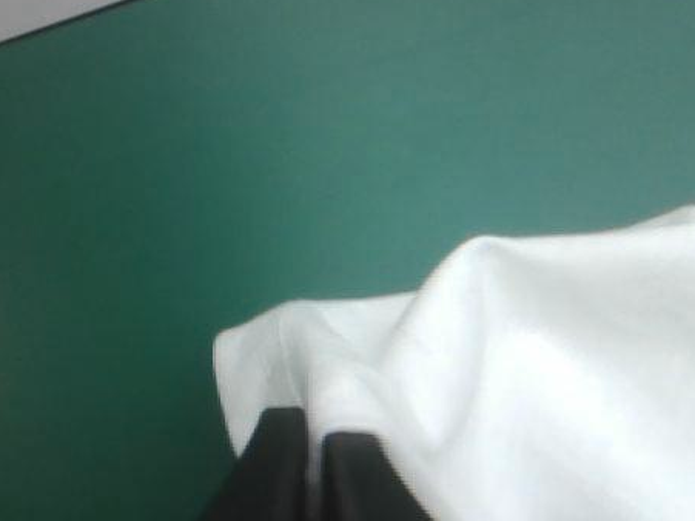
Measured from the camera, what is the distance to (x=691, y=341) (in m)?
0.184

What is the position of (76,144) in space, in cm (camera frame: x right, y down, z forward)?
(-8.4, -3.6, 23.2)

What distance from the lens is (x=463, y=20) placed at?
23.4cm

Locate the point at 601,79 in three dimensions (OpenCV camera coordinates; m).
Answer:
(0.073, -0.052, 0.225)

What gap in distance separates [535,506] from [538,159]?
9.7 cm

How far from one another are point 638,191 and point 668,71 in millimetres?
37

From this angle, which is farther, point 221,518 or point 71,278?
point 71,278

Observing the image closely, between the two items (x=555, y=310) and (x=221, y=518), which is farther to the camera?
(x=555, y=310)

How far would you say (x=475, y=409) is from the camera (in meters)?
0.178

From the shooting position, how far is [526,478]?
0.175 meters

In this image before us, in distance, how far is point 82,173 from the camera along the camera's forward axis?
22.8 cm

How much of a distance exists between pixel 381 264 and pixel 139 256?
2.76 inches

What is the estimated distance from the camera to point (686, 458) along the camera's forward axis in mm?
176

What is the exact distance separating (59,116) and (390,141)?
104 millimetres

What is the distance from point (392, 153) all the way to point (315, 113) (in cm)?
2.7

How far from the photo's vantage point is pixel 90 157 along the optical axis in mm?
230

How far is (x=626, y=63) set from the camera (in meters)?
0.228

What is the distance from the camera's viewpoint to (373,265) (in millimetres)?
215

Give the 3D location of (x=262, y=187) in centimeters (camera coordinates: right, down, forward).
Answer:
(-2.5, -2.2, 22.5)

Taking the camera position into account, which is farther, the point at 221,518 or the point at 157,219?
the point at 157,219

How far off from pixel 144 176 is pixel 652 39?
0.154m
